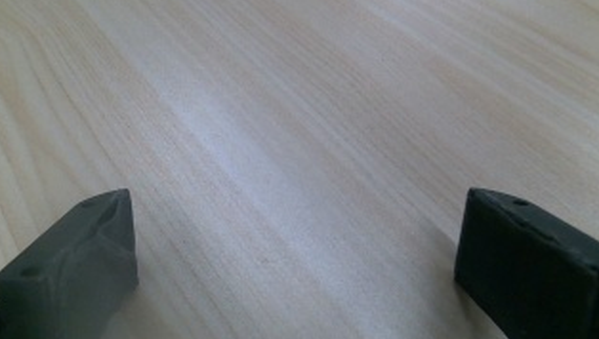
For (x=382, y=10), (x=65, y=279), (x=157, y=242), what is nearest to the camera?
(x=65, y=279)

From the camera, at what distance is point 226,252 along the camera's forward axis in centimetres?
10.5

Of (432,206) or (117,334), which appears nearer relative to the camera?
(117,334)

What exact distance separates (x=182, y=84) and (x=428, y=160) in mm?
80

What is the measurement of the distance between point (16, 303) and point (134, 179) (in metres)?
0.060

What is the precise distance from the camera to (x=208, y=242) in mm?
106

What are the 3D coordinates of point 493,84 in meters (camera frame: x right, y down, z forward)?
(0.062, -0.027, 0.141)

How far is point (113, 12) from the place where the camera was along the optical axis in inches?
5.84

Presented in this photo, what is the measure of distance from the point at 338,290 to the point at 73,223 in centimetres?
6.2

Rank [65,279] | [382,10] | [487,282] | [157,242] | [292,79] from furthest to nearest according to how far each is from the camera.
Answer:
[382,10] → [292,79] → [157,242] → [487,282] → [65,279]

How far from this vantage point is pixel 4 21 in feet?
0.468

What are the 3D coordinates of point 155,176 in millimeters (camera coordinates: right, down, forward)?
(-41, 2, 115)

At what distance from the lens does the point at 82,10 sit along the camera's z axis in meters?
0.148

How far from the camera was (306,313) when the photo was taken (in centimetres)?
9.9

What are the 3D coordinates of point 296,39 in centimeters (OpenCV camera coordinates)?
(-0.1, -4.5, 14.7)

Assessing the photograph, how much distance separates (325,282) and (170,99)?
0.242ft

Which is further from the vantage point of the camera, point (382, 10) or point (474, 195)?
point (382, 10)

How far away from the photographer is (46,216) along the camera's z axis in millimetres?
106

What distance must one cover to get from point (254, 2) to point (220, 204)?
0.276 feet

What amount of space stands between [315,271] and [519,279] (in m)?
0.045

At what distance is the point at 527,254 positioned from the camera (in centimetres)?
7.4

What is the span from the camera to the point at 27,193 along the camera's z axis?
0.357 ft

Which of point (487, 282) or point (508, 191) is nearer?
point (487, 282)
